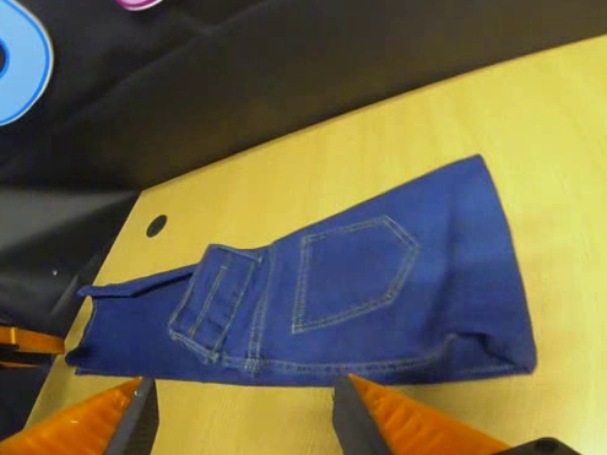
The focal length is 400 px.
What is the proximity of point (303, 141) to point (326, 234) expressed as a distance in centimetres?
23.3

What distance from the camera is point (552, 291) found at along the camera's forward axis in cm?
28.3

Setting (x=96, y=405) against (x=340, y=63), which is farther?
(x=340, y=63)

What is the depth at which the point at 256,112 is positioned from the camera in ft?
1.83

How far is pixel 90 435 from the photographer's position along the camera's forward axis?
0.313ft

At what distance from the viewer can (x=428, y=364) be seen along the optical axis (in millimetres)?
299

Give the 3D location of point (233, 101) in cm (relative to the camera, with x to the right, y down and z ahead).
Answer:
(-9.6, -20.6, 53.0)

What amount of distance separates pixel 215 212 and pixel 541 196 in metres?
0.47

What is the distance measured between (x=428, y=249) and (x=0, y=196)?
87.8cm

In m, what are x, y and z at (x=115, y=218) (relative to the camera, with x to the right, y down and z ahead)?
(-0.414, -0.020, 0.800)

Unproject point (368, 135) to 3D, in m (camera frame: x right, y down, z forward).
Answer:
(0.094, -0.143, 0.529)

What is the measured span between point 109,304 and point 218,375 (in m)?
0.34

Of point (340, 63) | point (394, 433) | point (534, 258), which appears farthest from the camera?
point (340, 63)

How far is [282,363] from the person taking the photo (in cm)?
38.1

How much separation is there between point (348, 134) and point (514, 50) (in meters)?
0.28

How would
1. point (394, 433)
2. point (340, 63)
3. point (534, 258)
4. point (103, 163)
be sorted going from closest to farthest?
point (394, 433)
point (534, 258)
point (340, 63)
point (103, 163)

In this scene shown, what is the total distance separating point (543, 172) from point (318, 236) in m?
0.26

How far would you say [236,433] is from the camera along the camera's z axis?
358 millimetres

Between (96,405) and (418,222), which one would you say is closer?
(96,405)

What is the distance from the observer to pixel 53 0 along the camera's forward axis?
1.096 feet

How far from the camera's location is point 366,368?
329 mm

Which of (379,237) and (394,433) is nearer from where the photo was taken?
(394,433)

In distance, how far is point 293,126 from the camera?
0.59 metres
